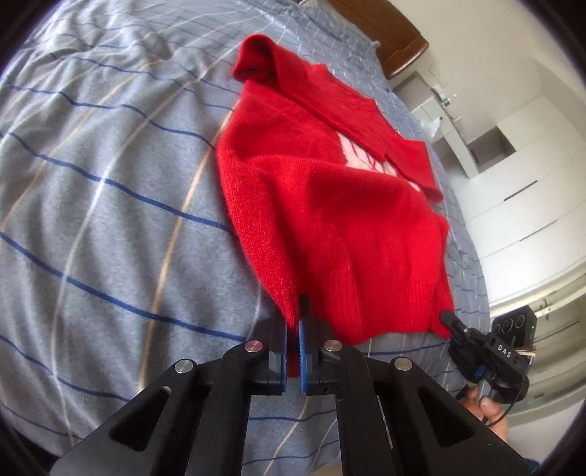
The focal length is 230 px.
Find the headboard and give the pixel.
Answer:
[399,40]

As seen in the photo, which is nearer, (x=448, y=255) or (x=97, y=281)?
(x=97, y=281)

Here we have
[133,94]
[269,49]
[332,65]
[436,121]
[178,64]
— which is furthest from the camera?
[436,121]

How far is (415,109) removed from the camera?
132.9cm

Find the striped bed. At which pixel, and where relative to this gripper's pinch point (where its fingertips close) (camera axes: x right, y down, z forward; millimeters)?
(110,220), offset (-85, -46, -48)

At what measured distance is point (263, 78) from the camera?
0.193 metres

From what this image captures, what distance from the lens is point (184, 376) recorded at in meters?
0.061

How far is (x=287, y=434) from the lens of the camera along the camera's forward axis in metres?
0.113

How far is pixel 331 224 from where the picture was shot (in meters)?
0.145

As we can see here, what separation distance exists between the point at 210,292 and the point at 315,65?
43.3 cm

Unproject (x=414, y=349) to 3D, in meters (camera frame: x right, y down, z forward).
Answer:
(0.125, 0.108, 0.187)

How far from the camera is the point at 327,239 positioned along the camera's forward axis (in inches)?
5.10

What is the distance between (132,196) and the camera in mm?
91

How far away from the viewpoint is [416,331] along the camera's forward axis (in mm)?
173

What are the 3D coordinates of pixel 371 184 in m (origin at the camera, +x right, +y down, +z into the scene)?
(0.066, -0.048, 0.172)

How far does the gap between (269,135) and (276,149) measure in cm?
1.6

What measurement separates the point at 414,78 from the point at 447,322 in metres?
2.152

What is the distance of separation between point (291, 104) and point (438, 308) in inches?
10.86

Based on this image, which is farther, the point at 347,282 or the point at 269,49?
the point at 269,49

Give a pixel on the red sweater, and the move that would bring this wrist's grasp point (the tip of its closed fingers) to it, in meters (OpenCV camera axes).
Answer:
(330, 205), offset (0.027, -0.060, 0.018)
